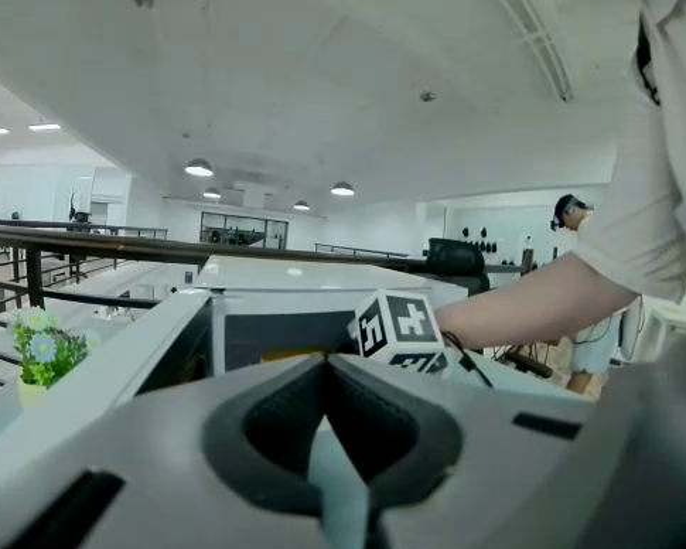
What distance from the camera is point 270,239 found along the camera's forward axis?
6268mm

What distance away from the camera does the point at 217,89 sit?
2310 millimetres

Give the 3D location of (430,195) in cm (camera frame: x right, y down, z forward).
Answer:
(175.9, -152.3, 390.4)

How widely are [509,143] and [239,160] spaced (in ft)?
19.74

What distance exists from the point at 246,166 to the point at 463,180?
5.42 m

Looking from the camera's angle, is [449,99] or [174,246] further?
[449,99]

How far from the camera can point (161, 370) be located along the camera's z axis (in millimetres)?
81

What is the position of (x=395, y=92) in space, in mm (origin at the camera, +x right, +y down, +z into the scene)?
(880, -2842, 2637)

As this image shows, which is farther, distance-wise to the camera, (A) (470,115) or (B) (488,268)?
(A) (470,115)

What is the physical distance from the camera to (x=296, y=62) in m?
2.06

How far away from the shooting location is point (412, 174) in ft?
13.55

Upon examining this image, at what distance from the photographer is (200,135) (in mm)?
3398

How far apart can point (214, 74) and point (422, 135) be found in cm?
394.7

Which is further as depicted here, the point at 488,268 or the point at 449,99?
the point at 449,99

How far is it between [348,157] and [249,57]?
129.73 inches

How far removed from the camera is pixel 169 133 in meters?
3.05

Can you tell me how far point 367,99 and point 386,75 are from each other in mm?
616

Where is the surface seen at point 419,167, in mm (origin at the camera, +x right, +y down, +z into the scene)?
(1608, -2170, 3957)

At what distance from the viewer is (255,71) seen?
2.12 m

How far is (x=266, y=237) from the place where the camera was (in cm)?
622.9

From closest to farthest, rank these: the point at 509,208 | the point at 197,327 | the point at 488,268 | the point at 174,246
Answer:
the point at 197,327 < the point at 174,246 < the point at 488,268 < the point at 509,208

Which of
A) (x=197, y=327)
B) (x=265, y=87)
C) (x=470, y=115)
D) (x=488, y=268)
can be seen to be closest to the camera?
(x=197, y=327)

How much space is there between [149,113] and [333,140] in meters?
3.78
